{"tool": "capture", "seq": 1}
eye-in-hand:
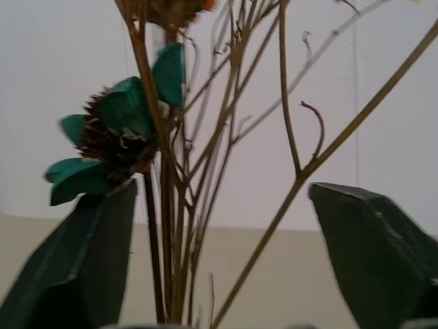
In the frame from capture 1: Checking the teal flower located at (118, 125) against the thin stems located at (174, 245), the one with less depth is the teal flower.
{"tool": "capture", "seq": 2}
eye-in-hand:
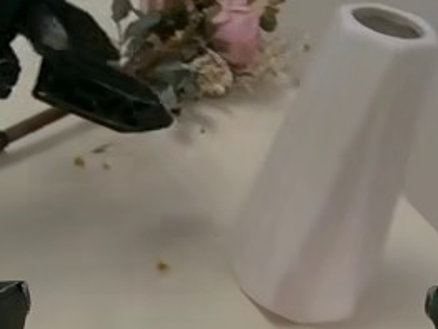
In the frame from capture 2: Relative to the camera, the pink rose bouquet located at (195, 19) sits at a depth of 48.3 cm.
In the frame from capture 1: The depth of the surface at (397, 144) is 54.6 cm.
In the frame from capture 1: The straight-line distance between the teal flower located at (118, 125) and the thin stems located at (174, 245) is 7.4 cm.
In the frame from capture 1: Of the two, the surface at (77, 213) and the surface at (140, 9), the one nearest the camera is the surface at (77, 213).
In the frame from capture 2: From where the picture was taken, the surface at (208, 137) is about 45.6 cm away.
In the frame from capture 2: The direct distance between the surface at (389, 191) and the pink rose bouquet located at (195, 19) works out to 23.4 cm.
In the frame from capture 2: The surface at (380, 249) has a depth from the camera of 32.2 cm.
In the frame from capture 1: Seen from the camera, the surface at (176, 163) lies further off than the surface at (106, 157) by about 4.6 cm.
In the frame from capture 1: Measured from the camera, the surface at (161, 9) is 9.9 cm away.
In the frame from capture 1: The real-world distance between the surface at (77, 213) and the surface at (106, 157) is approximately 1.8 cm.
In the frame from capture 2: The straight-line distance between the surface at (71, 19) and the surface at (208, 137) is 15.7 cm.
